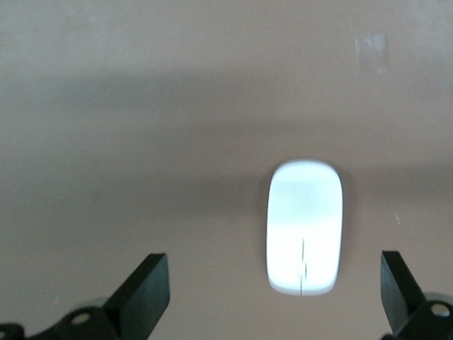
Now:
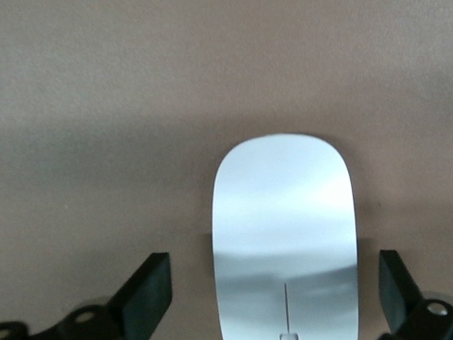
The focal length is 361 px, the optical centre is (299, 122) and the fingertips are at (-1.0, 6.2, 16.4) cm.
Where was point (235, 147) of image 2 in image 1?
[280, 166]
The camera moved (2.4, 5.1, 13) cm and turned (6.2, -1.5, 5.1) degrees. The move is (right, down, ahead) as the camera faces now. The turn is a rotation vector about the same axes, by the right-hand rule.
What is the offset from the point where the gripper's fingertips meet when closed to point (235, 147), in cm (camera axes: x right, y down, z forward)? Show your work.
Match in image 1: (280, 166)
Lens distortion: small
Corrected for the turn = (280, 166) rotated by (-6.2, 1.5, -5.1) degrees = (295, 207)
Parallax in x = 295 - 235 = 60 px
Pixels from centre = 295 - 299 = -4 px
Depth = (focal length * move right - pixels from centre * move ahead) / parallax = (361 * 2.4 - (-4) * 13) / 60 = (866.4 - (-52)) / 60 = 918.4 / 60 = 15.3 cm
Right of the camera = (x - centre x) * depth / focal length = (235 - 299) * 15.3 / 361 = -2.7 cm
Down from the camera = (y - centre y) * depth / focal length = (147 - 122) * 15.3 / 361 = 1.1 cm
From the fingertips = (right, down, depth) - fingertips = (-2.7, 1.1, 15.3) - (-1.0, 6.2, 16.4) = (-1.7, -5.1, -1.1) cm
Would the fingertips close on that exact spot? no
